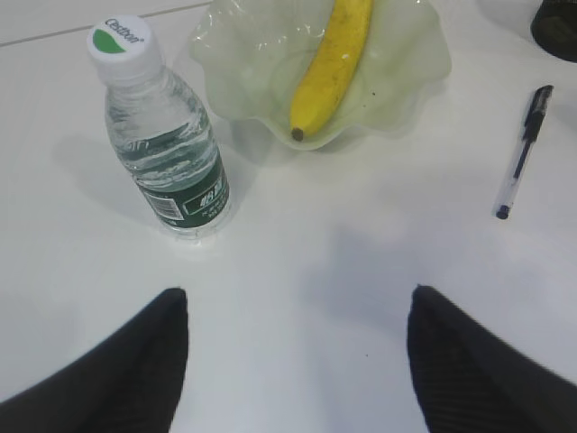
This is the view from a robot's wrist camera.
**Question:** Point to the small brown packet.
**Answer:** No small brown packet visible

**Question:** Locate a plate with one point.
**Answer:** [406, 64]

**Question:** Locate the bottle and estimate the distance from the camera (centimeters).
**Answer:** [167, 144], 24.9 centimeters

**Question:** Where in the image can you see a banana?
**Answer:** [329, 68]

